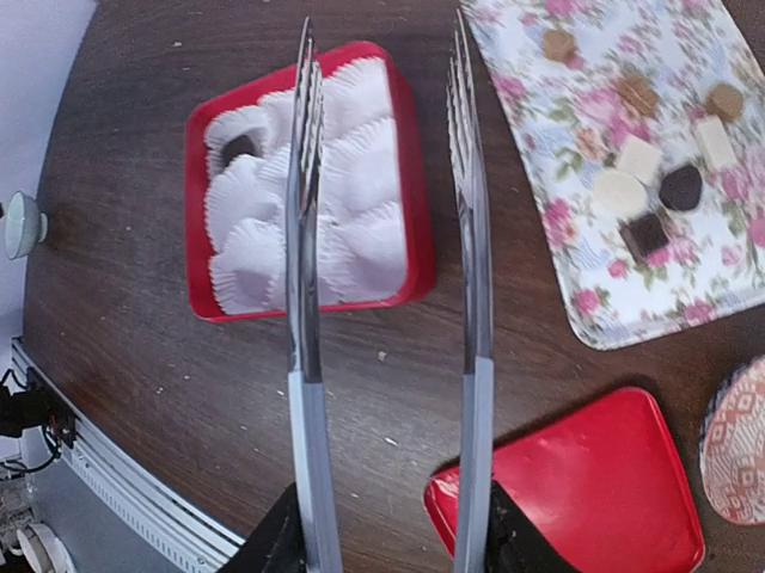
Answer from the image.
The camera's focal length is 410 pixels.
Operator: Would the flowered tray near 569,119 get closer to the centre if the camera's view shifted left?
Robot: No
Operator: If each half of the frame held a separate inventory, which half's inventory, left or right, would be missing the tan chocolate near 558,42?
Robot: Left
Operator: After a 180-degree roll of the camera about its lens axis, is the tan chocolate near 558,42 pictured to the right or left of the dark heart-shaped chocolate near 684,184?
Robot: Right
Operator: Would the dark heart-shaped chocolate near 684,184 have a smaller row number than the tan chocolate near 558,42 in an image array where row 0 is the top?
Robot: No
